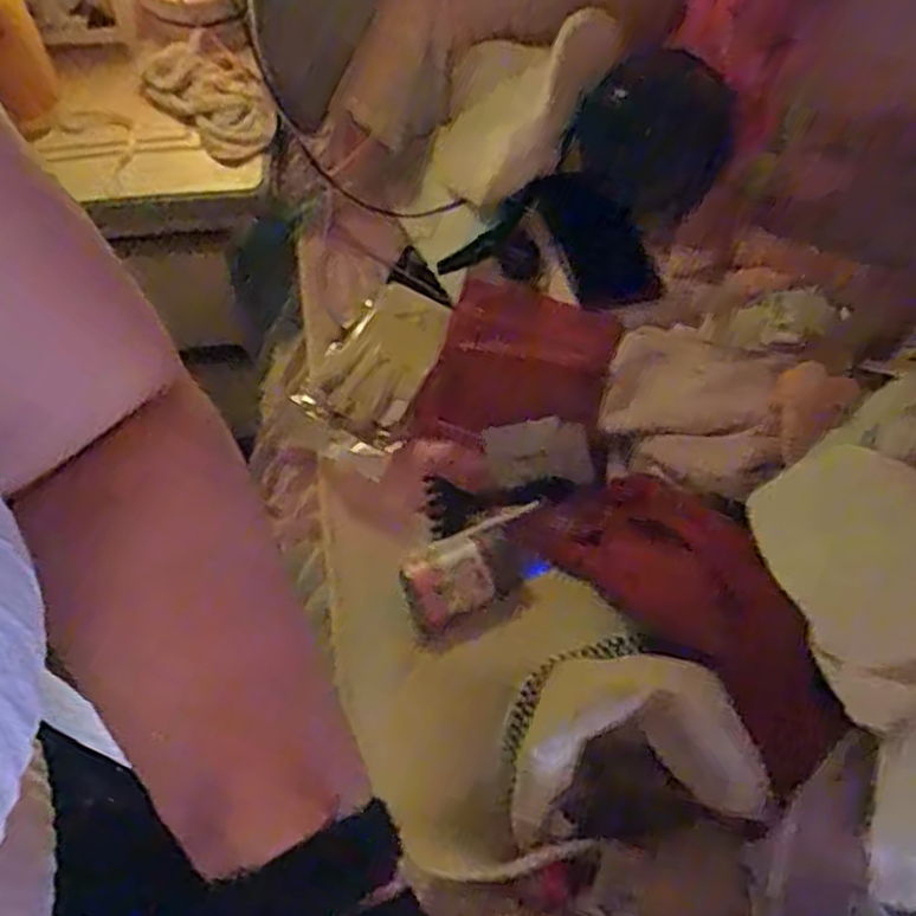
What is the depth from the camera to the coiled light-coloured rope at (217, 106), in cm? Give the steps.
Opposite edges: (155, 50), (267, 150)
True size across the line of sight: about 14.5 cm
Size in pixels = sqrt((267 - 155)^2 + (150 - 50)^2) = 150 px
Focal length: about 840 px
Distance = focal length * true size / size in pixels = 840 * 14.5 / 150 = 81.2 cm
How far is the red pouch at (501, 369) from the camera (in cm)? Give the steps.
Opposite edges: (429, 372), (597, 420)
True size across the line of sight: about 14.9 cm
Size in pixels = sqrt((597 - 429)^2 + (420 - 372)^2) = 175 px
Distance = focal length * true size / size in pixels = 840 * 14.9 / 175 = 71.5 cm
